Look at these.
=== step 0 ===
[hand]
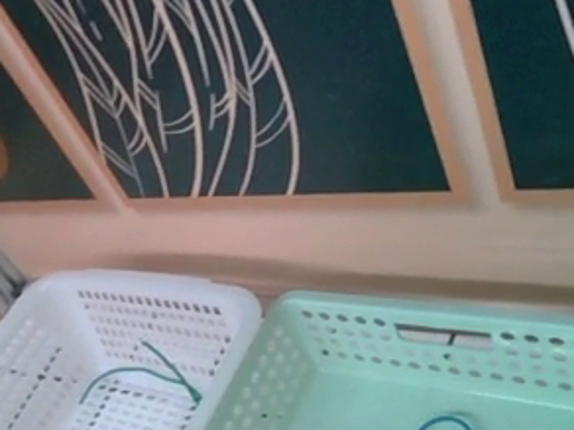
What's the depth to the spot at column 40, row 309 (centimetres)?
Approximately 68.6 centimetres
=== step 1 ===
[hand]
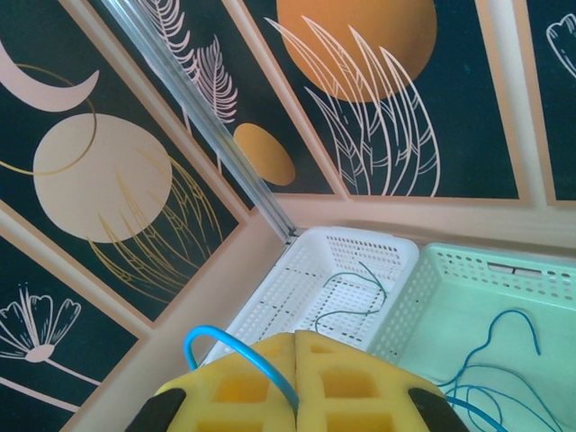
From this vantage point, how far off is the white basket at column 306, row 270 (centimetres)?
Approximately 73.1 centimetres
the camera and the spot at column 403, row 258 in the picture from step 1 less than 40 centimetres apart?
No
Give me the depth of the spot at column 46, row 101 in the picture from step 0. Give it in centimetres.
Approximately 66.6 centimetres
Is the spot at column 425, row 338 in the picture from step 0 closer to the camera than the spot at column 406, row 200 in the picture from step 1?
Yes
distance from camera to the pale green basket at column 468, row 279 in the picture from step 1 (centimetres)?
Approximately 56.1 centimetres
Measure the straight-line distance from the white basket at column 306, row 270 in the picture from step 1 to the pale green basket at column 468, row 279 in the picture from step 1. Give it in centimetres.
Approximately 30.1 centimetres
